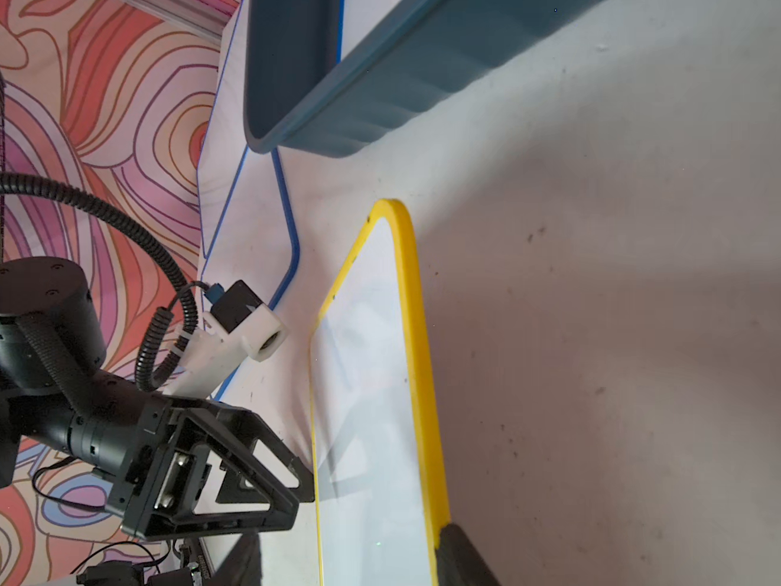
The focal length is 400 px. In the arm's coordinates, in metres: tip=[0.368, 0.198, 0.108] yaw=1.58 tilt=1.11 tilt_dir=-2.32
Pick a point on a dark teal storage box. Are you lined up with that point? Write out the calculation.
Dark teal storage box: at (322, 106)
Spot straight below the gripper: (417, 537)
Offset right in the picture ≈ -0.062 m
Offset up in the picture ≈ 0.163 m
Picture right, in the arm's axes = (cos(yaw), sin(yaw)) = (cos(1.58), sin(1.58)) = (-0.009, 1.000)
Picture up, in the arm's axes = (-sin(yaw), cos(yaw)) = (-1.000, -0.009)
Move = offset right × picture right + offset up × picture up = -0.062 × (-0.009, 1.000) + 0.163 × (-1.000, -0.009) = (-0.162, -0.063) m
New position = tip + move = (0.368, 0.198) + (-0.162, -0.063) = (0.206, 0.135) m
Distance to move = √((-0.162)² + (-0.063)²) = 0.174 m
Lined up (within 0.02 m)? 0.174 ≥ 0.02, so no
